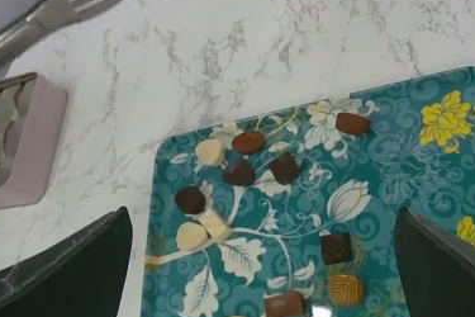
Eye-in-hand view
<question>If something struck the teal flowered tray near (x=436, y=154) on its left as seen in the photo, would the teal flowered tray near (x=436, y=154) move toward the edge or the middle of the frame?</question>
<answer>The edge.</answer>
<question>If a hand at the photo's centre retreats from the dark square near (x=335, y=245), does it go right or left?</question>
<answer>Left.</answer>
